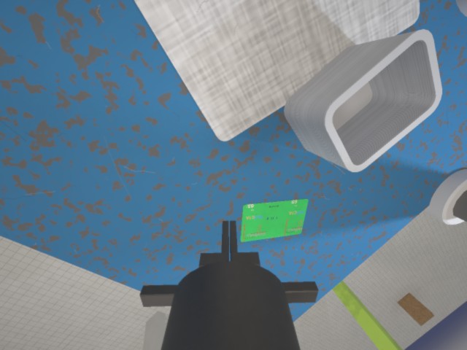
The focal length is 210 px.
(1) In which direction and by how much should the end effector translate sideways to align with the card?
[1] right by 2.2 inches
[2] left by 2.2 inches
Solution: 1
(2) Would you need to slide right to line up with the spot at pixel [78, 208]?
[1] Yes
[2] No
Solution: 2
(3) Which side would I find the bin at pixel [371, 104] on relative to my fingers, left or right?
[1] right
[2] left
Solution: 1
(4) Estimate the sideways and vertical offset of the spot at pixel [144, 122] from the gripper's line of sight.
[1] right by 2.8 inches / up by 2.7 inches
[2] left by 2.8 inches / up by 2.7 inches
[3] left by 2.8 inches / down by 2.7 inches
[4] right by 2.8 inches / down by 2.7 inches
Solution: 2
